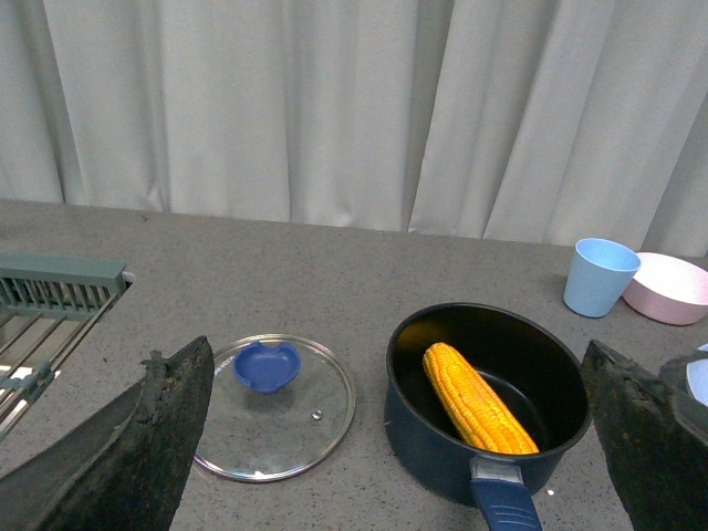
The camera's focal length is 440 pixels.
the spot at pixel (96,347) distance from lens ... 19 in
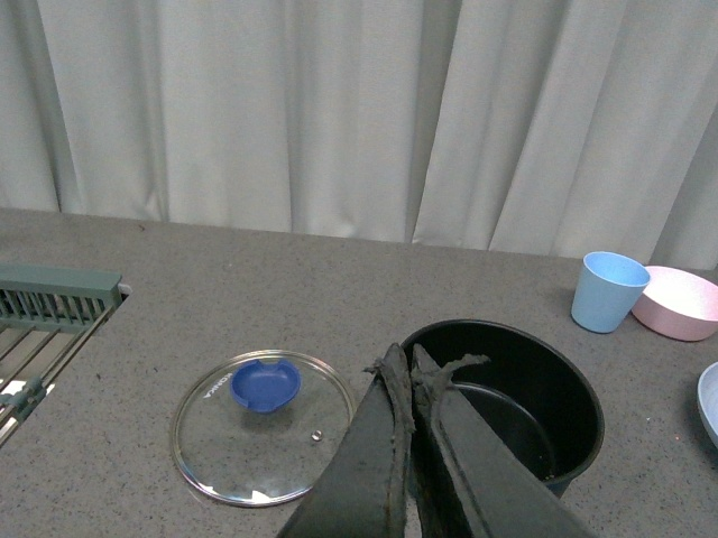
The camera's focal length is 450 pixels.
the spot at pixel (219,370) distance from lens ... 18 in
